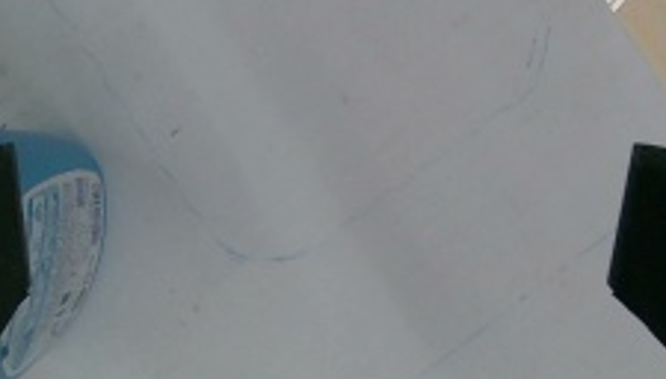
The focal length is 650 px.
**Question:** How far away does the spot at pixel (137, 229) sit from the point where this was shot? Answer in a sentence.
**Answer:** The camera is separated from the spot at pixel (137, 229) by 27.4 centimetres.

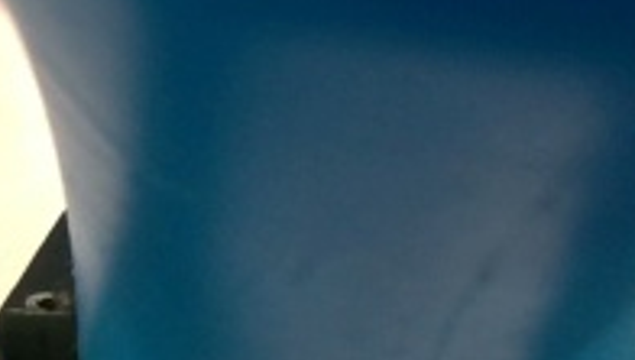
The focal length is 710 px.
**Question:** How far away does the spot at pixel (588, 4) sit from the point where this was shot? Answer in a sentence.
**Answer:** The camera is separated from the spot at pixel (588, 4) by 4.5 centimetres.

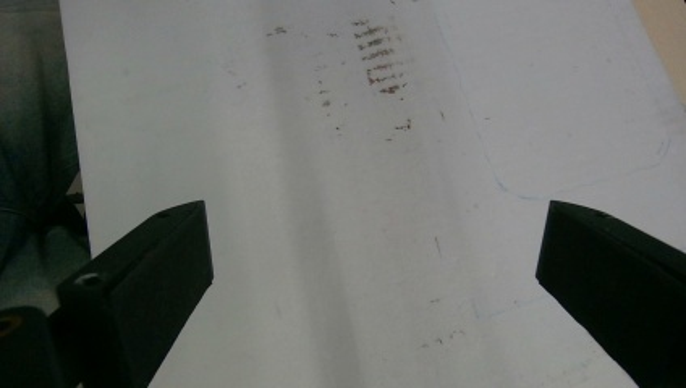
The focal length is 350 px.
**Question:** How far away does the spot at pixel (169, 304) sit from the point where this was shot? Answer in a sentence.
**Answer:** The camera is separated from the spot at pixel (169, 304) by 7.4 centimetres.

